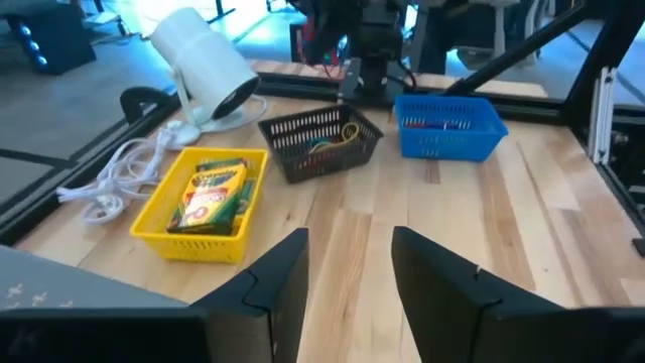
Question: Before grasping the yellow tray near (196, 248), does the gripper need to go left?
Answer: yes

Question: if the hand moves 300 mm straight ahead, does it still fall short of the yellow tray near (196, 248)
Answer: no

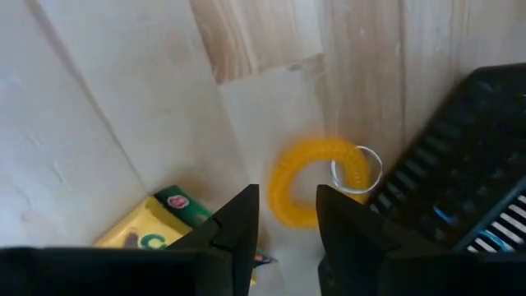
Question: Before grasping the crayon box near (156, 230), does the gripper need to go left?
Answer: yes

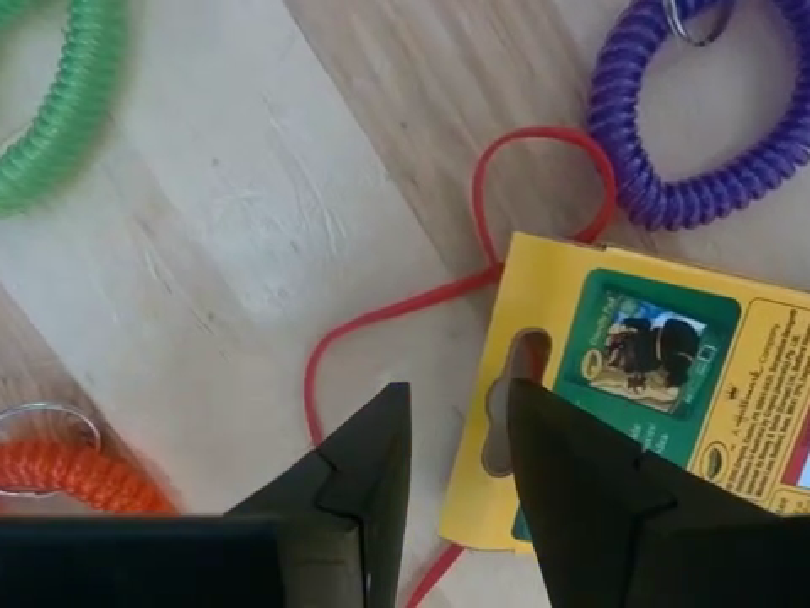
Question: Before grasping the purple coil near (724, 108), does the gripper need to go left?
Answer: no

